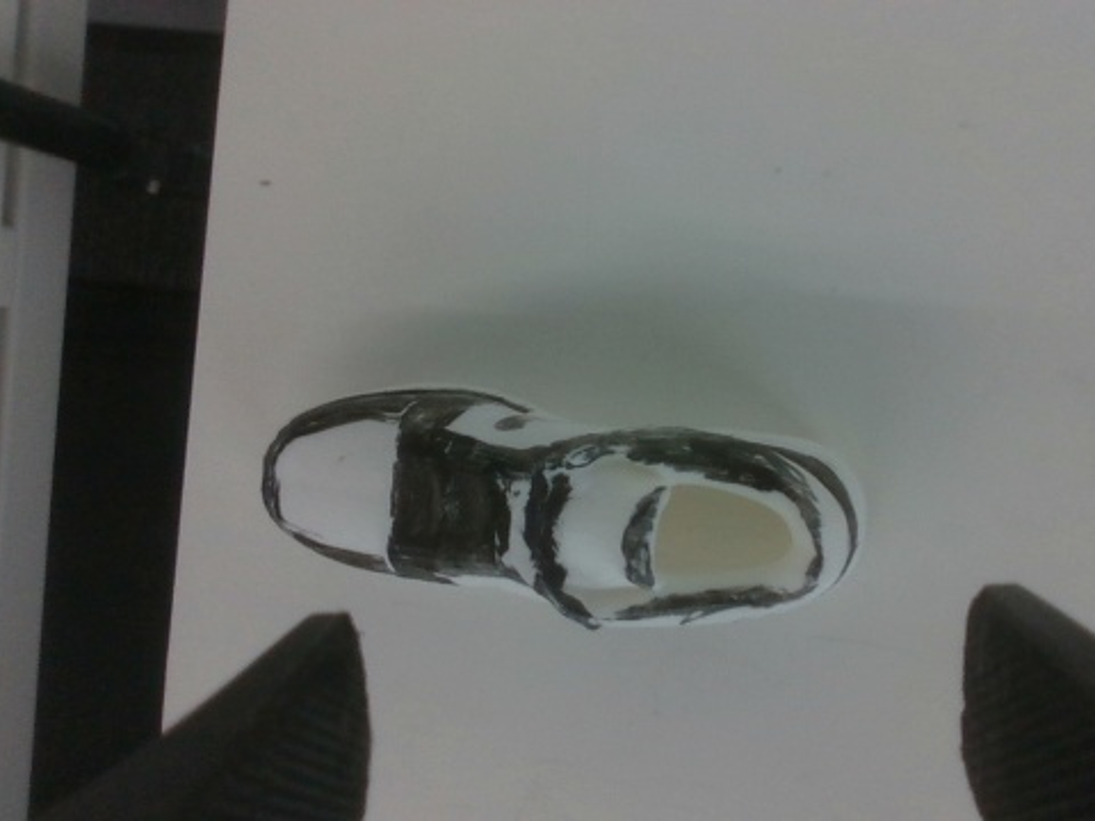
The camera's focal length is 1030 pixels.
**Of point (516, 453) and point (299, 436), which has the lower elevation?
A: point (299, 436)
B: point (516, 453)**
A: point (299, 436)

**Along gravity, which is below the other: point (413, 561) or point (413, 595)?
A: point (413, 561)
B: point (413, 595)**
B: point (413, 595)

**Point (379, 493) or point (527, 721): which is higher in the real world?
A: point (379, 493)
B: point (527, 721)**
A: point (379, 493)

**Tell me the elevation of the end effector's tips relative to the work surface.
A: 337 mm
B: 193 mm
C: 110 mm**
B: 193 mm

